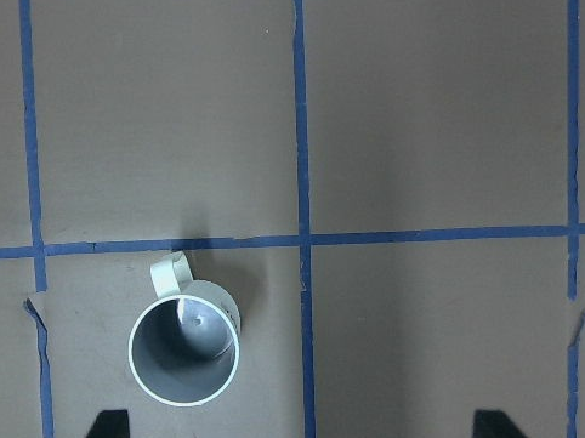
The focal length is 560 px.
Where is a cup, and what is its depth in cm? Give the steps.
Location: (183, 340)
Endpoints: (167, 402), (205, 281)
Size in the image = sqrt((205 - 167)^2 + (402 - 281)^2) = 127 px
Actual size ≈ 10.5 cm
Depth = focal length * actual size / size in the image = 560 * 10.5 / 127 = 46.3 cm
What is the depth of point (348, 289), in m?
0.505
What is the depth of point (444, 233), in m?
0.500
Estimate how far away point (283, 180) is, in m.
0.499
